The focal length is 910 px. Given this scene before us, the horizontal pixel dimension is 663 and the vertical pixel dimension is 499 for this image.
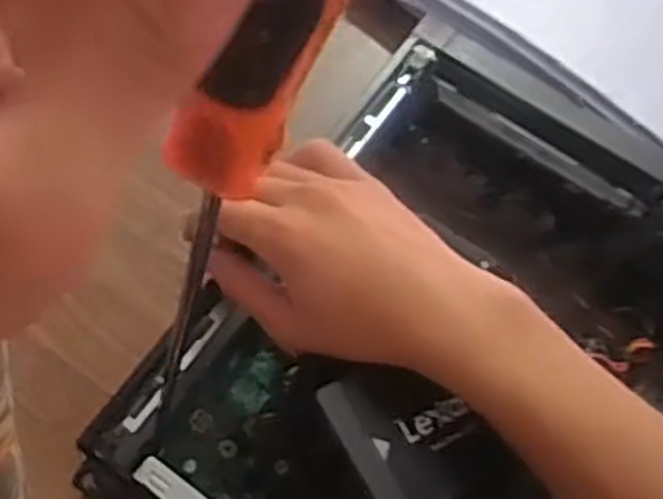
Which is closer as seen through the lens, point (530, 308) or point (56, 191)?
point (56, 191)

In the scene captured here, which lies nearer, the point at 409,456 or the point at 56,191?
the point at 56,191

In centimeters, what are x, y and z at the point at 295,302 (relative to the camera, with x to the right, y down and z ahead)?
(-1.7, 2.4, 41.0)

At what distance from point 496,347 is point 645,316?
0.210 m

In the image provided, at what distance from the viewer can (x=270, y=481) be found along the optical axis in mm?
432

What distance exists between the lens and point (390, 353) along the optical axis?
0.403 metres

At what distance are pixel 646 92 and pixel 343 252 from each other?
318 millimetres

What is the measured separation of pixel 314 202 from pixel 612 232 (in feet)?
0.758

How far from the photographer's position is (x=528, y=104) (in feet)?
1.770

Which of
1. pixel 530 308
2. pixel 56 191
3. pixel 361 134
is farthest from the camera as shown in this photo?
pixel 361 134

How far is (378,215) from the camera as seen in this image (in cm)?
41.5

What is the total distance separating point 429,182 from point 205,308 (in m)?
0.211

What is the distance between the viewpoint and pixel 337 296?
1.307ft

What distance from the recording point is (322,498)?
1.453 ft

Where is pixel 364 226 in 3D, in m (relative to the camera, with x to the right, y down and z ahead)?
(0.013, -0.010, 0.408)

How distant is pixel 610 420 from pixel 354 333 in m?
0.110

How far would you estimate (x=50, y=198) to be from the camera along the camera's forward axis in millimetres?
121

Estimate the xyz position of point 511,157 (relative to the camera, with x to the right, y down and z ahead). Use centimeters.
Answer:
(10.1, -5.2, 55.7)

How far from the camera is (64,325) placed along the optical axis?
51.5cm

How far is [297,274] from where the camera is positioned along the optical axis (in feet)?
1.322

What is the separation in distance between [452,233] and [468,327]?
0.213 meters

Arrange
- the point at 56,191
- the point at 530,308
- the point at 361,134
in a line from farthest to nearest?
the point at 361,134
the point at 530,308
the point at 56,191
